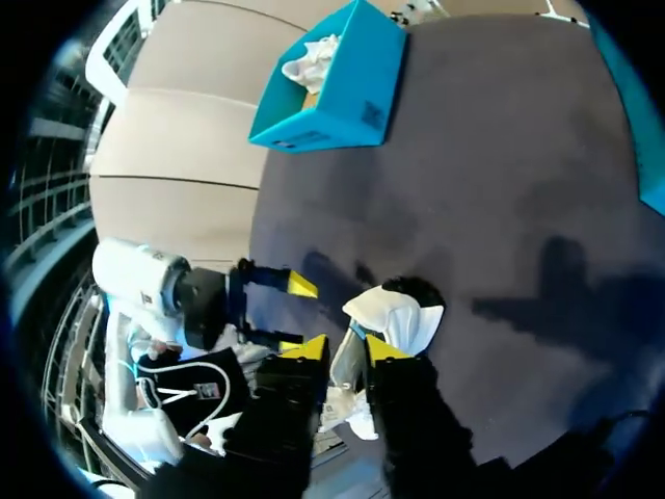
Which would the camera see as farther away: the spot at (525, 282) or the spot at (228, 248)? the spot at (228, 248)
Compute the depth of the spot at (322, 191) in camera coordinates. 45.7 centimetres
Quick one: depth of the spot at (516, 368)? 17.6 centimetres
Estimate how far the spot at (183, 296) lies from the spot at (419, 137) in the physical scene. 38.4 centimetres
